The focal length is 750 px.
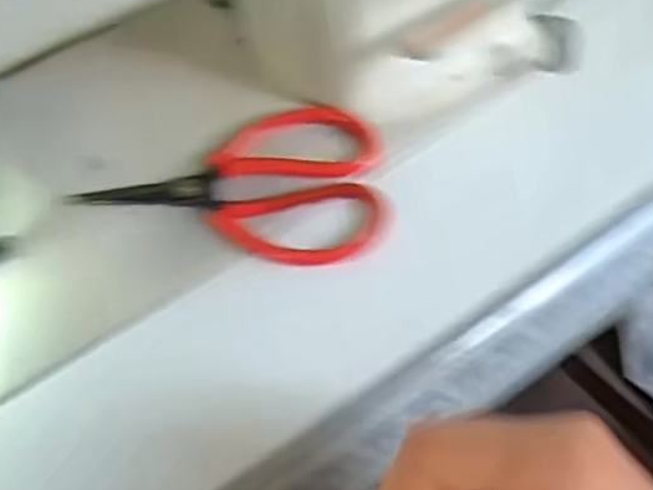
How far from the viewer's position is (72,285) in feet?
1.225

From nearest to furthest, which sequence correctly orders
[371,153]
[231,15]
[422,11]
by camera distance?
1. [422,11]
2. [371,153]
3. [231,15]

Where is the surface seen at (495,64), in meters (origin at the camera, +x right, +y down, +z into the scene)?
(0.095, -0.102, 0.434)

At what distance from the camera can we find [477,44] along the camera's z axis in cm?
43.3

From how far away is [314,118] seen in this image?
1.330 feet

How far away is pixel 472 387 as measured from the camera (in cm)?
36.2

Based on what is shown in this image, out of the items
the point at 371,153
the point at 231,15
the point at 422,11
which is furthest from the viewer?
the point at 231,15

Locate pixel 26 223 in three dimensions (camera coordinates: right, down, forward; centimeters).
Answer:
(-15.4, -1.1, 37.6)

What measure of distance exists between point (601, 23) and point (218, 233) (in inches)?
10.09

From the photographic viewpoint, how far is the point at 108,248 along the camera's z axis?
0.378 meters

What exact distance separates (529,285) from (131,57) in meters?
0.249

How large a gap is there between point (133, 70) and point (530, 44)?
0.227 metres

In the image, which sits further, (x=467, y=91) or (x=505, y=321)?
(x=467, y=91)

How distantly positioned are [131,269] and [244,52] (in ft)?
0.487

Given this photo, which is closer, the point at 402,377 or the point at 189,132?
the point at 402,377

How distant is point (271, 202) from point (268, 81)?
0.088 m

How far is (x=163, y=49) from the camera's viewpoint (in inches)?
16.83

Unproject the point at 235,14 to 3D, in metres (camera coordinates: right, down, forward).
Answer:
(-0.054, -0.136, 0.442)

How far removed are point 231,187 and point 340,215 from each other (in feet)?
0.190

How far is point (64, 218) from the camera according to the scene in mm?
381

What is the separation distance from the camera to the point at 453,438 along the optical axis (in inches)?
9.46

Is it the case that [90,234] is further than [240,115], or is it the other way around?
[240,115]

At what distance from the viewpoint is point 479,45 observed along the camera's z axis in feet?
1.422
